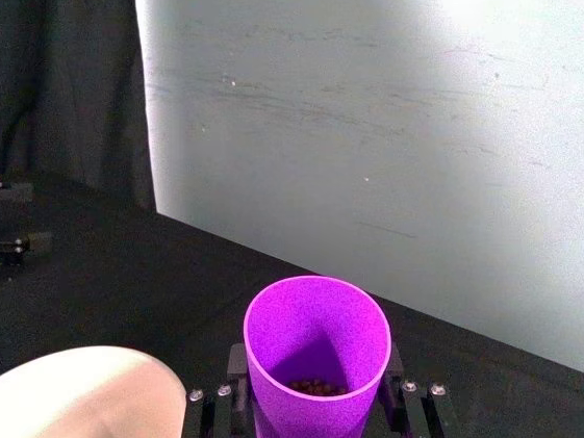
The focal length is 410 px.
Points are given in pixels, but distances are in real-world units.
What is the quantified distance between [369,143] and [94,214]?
0.48 metres

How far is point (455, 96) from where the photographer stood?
0.65m

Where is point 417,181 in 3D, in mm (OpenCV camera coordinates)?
(221, -66, 721)

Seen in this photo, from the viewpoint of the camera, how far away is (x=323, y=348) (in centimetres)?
17.1

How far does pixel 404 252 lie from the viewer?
2.562 ft

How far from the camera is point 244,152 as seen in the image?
0.90 meters

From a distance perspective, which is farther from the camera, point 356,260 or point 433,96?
point 356,260

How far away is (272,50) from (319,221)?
35.1 centimetres

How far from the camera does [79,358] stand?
0.896 feet

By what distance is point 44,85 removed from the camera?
0.82 metres

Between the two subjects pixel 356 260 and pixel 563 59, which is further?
pixel 356 260

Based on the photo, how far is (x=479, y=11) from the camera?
23.28 inches

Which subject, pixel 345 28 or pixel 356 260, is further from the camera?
pixel 356 260

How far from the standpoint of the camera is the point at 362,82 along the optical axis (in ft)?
2.34

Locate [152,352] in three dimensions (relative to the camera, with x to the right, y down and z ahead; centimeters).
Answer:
(-13.4, 12.8, 39.3)

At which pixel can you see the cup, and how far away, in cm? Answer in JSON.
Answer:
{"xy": [316, 375], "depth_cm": 17.6}

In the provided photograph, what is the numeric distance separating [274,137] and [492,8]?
439mm

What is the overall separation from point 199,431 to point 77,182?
2.430 feet
